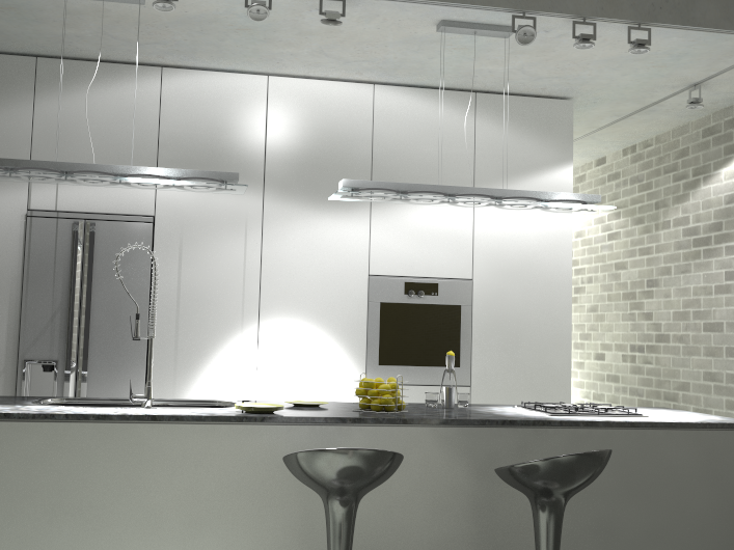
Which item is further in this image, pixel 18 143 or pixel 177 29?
pixel 18 143

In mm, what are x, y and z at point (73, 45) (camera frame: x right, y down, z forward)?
(-1749, -1369, 5405)

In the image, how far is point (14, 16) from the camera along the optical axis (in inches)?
194

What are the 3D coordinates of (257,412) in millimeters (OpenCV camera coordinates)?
(-474, 597, 4002)

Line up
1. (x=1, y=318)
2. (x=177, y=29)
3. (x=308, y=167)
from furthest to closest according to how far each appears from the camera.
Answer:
(x=308, y=167) > (x=1, y=318) > (x=177, y=29)

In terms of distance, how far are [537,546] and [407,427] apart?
2.42 feet

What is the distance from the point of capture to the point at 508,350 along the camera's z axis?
20.1 ft

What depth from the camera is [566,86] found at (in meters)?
6.06

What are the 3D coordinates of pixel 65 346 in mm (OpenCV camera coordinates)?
(-1810, 427, 5499)

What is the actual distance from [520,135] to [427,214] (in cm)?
86

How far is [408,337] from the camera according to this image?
5.98 m

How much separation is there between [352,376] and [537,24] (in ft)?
7.99

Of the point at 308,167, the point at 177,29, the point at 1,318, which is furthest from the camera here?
the point at 308,167

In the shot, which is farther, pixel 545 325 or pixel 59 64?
pixel 545 325

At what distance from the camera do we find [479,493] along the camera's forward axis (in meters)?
4.05

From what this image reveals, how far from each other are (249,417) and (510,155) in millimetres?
3095

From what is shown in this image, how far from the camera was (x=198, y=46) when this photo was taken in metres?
5.37

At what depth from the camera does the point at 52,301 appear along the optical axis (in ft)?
18.0

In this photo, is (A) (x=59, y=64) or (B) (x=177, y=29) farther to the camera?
(A) (x=59, y=64)

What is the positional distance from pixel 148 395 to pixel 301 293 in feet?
6.24

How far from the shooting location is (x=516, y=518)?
4083 mm

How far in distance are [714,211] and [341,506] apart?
4252 mm

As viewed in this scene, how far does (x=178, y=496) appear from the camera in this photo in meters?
3.78
